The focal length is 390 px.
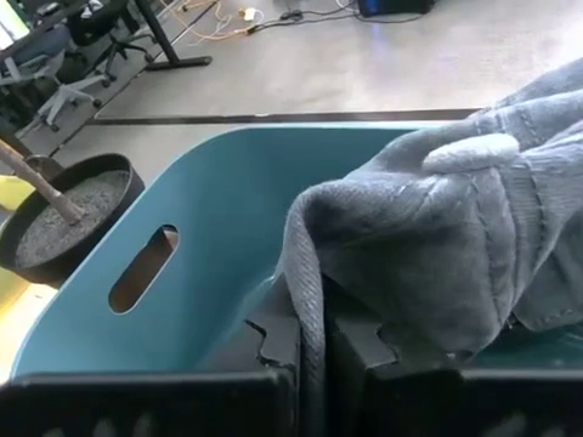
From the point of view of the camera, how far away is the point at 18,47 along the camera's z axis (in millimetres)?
1954

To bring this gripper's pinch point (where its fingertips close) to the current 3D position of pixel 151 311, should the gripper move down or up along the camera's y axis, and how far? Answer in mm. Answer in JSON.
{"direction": "down", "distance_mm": 37}

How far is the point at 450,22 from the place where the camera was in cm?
228.3

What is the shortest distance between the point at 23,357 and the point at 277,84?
247.6cm

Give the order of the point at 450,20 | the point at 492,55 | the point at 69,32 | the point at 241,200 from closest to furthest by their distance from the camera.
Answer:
1. the point at 241,200
2. the point at 492,55
3. the point at 450,20
4. the point at 69,32

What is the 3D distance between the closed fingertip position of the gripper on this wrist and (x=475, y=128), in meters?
0.08

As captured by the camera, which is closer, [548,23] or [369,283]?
[369,283]

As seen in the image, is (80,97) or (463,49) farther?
(80,97)

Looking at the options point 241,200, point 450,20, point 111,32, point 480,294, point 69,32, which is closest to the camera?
point 480,294

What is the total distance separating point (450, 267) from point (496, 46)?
2.25 m

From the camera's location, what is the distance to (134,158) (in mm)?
2446

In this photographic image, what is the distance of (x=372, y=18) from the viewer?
2650mm

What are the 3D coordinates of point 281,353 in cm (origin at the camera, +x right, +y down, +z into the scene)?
(-0.2, 2.1, 6.2)

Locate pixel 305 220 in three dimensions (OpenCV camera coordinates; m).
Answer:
(0.003, 0.000, 0.097)

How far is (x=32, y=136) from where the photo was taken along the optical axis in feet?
10.80

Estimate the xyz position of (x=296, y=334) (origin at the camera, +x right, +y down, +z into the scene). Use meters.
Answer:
(0.001, 0.020, 0.070)

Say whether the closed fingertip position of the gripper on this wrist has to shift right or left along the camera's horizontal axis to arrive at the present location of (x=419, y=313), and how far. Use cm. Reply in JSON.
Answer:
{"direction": "right", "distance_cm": 3.3}

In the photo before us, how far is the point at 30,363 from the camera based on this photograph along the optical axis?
0.17m

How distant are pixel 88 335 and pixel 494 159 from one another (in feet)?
0.67

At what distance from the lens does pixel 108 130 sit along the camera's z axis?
2891mm

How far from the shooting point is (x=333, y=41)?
260.9 cm

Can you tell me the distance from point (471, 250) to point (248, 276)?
19.9cm

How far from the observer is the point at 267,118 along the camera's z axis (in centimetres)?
223.1

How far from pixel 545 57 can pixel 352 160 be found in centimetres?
202.8

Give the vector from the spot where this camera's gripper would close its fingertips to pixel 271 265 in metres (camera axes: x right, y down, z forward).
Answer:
(-0.020, 0.016, 0.186)

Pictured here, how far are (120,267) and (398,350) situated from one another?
19.0 centimetres
